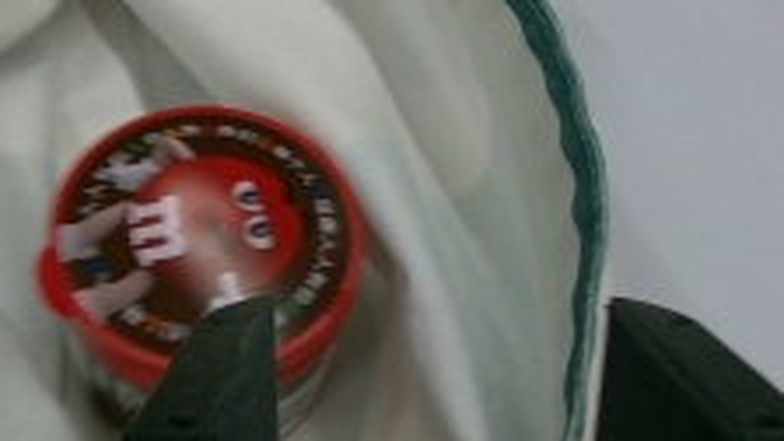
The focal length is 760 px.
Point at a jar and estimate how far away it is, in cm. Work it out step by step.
Position in the image: (204, 218)
Edge pixels: (50, 228), (353, 304)
Size in pixels = √((353 - 50)² + (304 - 228)²) = 312 px
Actual size ≈ 6.2 cm
Distance from the camera = focal length × actual size / size in pixels = 760 × 6.2 / 312 = 15.1 cm
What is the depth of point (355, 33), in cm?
21.4
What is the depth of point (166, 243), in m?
0.151
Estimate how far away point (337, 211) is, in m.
0.164
